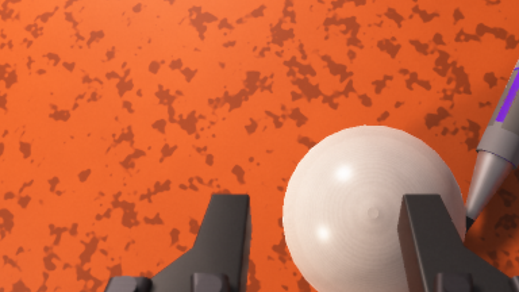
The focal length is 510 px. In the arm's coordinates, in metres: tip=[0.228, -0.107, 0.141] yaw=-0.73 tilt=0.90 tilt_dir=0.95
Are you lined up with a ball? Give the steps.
Ball: pixel (361, 214)
Spot straight below the gripper: (338, 216)
Error right in the picture ≈ 0.008 m
Error up in the picture ≈ 0.000 m
Picture right, in the arm's axes = (cos(yaw), sin(yaw)) = (cos(-0.73), sin(-0.73)) = (0.745, -0.667)
Picture up, in the arm's axes = (-sin(yaw), cos(yaw)) = (0.667, 0.745)
Move = error right × picture right + error up × picture up = 0.008 × (0.745, -0.667) + 0.000 × (0.667, 0.745) = (0.006, -0.005) m
Goal = tip + move = (0.228, -0.107) + (0.006, -0.005) = (0.234, -0.112) m
Distance to move = √(0.006² + (-0.005)²) = 0.008 m
Lined up (within 0.02 m)? 0.008 < 0.02, so yes
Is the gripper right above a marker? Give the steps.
Marker: pixel (518, 111)
Spot straight below the gripper: (338, 216)
Error right in the picture ≈ 0.075 m
Error up in the picture ≈ 0.044 m
Picture right, in the arm's axes = (cos(yaw), sin(yaw)) = (cos(-0.73), sin(-0.73)) = (0.745, -0.667)
Picture up, in the arm's axes = (-sin(yaw), cos(yaw)) = (0.667, 0.745)
Move = error right × picture right + error up × picture up = 0.075 × (0.745, -0.667) + 0.044 × (0.667, 0.745) = (0.085, -0.017) m
Goal = tip + move = (0.228, -0.107) + (0.085, -0.017) = (0.313, -0.124) m
Distance to move = √(0.085² + (-0.017)²) = 0.087 m
Lined up (within 0.02 m)? 0.087 ≥ 0.02, so no
